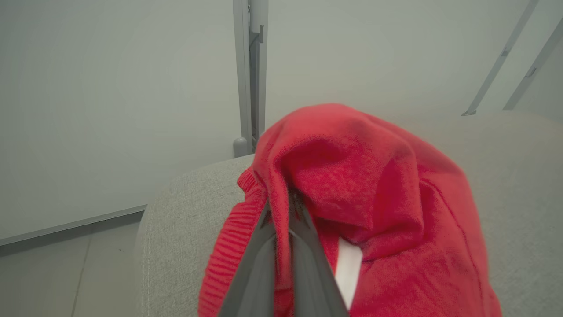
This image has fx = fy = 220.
1. What distance is there between pixel 104,81 and pixel 46,95 in m?
0.102 m
2. Give the depth of pixel 104,81 relative to the camera. Answer in m.
0.400 m
3. Please determine how far apart pixel 67,191 and pixel 151,169 are. Answer in m.
0.193 m
4. At what distance from the camera does pixel 485,133 appear in m?
0.375 m
5. depth of pixel 46,95
Answer in m.
0.375 m
6. How far does pixel 233,154 sit from pixel 264,32 in m?
0.312 m
7. How far back from the lens is pixel 264,32 in m?
0.457 m
